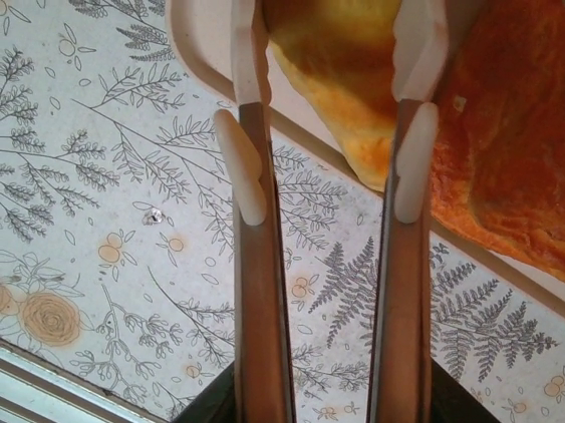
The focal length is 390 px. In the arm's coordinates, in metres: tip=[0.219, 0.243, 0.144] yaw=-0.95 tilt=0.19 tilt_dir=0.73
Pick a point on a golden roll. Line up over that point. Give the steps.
Golden roll: pixel (336, 70)
Where the gripper would land: (332, 235)
Gap right in the picture ≈ 0.002 m
Gap up in the picture ≈ 0.077 m
Picture right, in the arm's axes = (cos(yaw), sin(yaw)) = (cos(-0.95), sin(-0.95)) = (0.582, -0.813)
Picture up, in the arm's axes = (-sin(yaw), cos(yaw)) = (0.813, 0.582)
Move = gap right × picture right + gap up × picture up = 0.002 × (0.582, -0.813) + 0.077 × (0.813, 0.582) = (0.064, 0.043) m
Goal = tip + move = (0.219, 0.243) + (0.064, 0.043) = (0.283, 0.286) m
Distance to move = √(0.064² + 0.043²) = 0.077 m
Lined up before the move (within 0.02 m)? 0.077 ≥ 0.02, so no
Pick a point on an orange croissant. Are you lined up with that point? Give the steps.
Orange croissant: pixel (532, 150)
Where the gripper would land: (332, 235)
Gap right in the picture ≈ 0.085 m
Gap up in the picture ≈ 0.049 m
Picture right, in the arm's axes = (cos(yaw), sin(yaw)) = (cos(-0.95), sin(-0.95)) = (0.582, -0.813)
Picture up, in the arm's axes = (-sin(yaw), cos(yaw)) = (0.813, 0.582)
Move = gap right × picture right + gap up × picture up = 0.085 × (0.582, -0.813) + 0.049 × (0.813, 0.582) = (0.089, -0.041) m
Goal = tip + move = (0.219, 0.243) + (0.089, -0.041) = (0.308, 0.202) m
Distance to move = √(0.089² + (-0.041)²) = 0.098 m
Lined up (within 0.02 m)? 0.098 ≥ 0.02, so no
